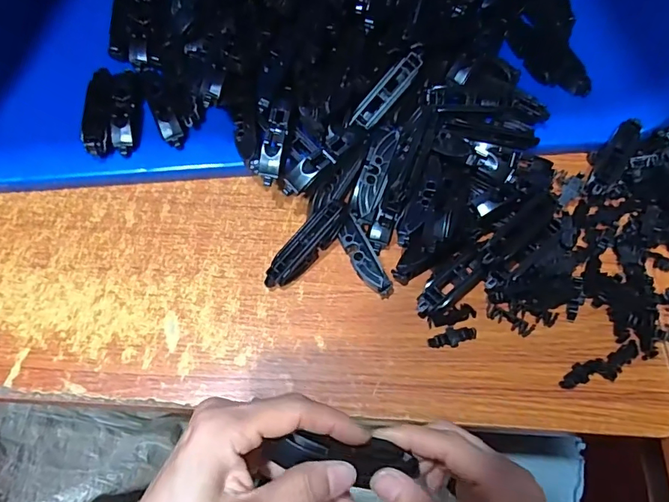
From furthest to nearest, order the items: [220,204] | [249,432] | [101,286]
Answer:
[220,204], [101,286], [249,432]

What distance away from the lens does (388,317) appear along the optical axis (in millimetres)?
340

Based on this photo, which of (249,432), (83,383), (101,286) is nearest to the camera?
(249,432)

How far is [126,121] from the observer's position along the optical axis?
367 millimetres

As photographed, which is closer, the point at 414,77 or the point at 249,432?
the point at 249,432

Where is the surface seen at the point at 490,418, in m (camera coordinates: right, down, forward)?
(0.106, 0.114, 0.315)

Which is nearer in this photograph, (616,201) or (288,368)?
(288,368)

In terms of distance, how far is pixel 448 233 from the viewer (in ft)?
1.074

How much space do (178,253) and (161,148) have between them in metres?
0.089

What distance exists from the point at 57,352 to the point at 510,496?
29.5 cm

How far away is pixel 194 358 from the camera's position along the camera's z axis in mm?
323

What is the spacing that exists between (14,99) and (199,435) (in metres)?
0.354

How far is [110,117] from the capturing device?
36.7cm

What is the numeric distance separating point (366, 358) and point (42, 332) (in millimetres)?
228

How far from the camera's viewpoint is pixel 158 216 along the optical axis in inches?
14.59

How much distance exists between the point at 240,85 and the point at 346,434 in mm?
275

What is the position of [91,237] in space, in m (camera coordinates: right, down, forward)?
(-0.189, -0.010, 0.361)

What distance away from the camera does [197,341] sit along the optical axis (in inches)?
12.94

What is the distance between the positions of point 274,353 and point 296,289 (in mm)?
51

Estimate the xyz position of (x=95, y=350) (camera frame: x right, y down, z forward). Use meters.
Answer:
(-0.166, 0.069, 0.322)

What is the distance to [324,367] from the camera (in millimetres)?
326

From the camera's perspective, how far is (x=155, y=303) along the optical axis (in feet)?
1.113

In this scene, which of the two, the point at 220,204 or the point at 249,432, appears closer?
the point at 249,432
